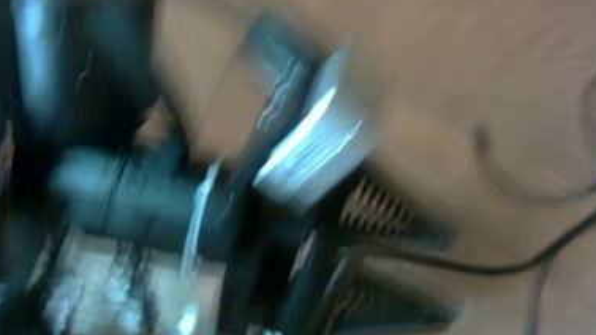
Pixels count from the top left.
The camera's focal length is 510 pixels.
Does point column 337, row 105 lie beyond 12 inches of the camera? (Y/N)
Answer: N
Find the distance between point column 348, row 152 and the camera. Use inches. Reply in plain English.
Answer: About 7.1 inches.
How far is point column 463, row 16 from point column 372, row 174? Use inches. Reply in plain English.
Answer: My estimate is 15.5 inches.
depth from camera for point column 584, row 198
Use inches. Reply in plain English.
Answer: Roughly 16.9 inches.
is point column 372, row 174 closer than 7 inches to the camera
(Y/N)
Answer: N
